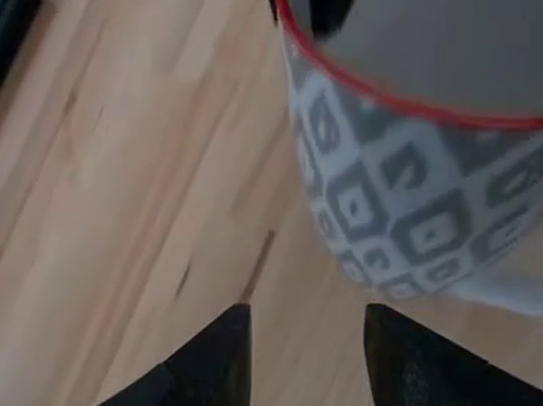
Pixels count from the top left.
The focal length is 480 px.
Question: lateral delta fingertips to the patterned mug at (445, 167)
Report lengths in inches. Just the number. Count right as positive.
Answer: +0.9

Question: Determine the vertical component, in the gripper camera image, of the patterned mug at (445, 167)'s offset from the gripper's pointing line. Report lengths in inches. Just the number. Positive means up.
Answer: +1.5

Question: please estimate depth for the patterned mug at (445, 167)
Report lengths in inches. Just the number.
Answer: 3.5

